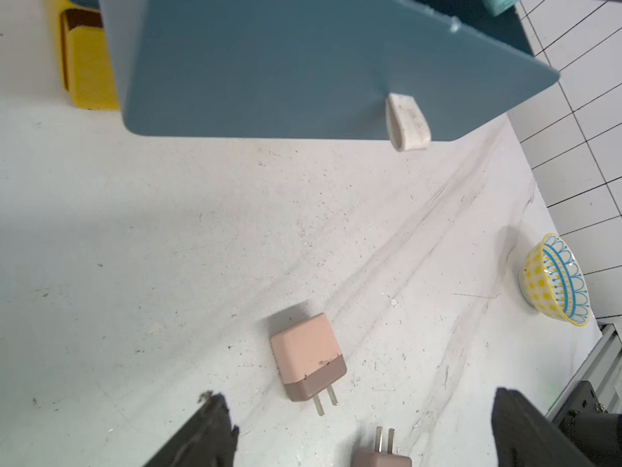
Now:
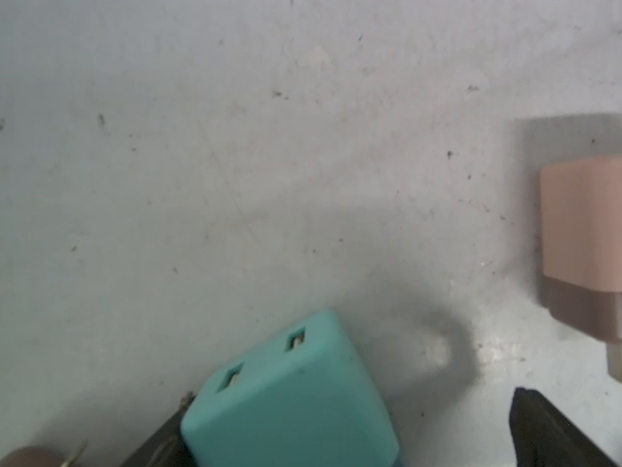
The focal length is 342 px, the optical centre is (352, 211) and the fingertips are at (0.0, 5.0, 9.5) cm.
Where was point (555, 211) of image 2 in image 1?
[279, 355]
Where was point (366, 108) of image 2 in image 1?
[185, 341]
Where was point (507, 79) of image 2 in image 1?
[248, 307]
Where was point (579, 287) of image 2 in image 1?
[292, 383]
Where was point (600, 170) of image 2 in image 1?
[287, 335]
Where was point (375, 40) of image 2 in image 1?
[183, 310]
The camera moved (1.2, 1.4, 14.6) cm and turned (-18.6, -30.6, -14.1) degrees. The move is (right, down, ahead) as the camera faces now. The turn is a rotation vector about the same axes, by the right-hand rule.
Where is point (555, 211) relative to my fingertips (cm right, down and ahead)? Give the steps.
Match in image 1: (279, 355)
Lens distortion: small
With the camera's turn undone = (279, 355) rotated by (18.6, 30.6, 14.1) degrees = (447, 238)
Disparity in x = 447 − 555 = -108 px
Pixels from centre = 447 − 352 = 95 px
Depth = (focal length × move right − pixels from centre × move ahead) / disparity = (342 × 1.2 − 95 × 14.6) / (-108) = (410.4 − 1387) / (-108) = -976.6 / (-108) = 9.0 cm
Right of the camera = (x − centre x) × depth / focal length = (555 − 352) × 9.0 / 342 = 5.3 cm
Down from the camera = (y − centre y) × depth / focal length = (211 − 211) × 9.0 / 342 = 0.0 cm
From the fingertips = (right, down, depth) − fingertips = (5.3, 0.0, 9.0) − (0.0, 5.0, 9.5) = (5.3, -5.0, -0.5) cm
Would closing now pinch that exact spot? no
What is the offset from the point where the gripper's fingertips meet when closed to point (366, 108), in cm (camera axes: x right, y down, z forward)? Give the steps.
Match in image 1: (185, 341)
Lens distortion: small, but non-square pixels can throw off triangulation
Depth by eye ≈ 9.3 cm
Right of the camera ≈ 0.4 cm
Down from the camera ≈ -2.6 cm
From the fingertips = (right, down, depth) − fingertips = (0.4, -2.6, 9.3) − (0.0, 5.0, 9.5) = (0.4, -7.6, -0.2) cm
Would closing now pinch that exact spot? no
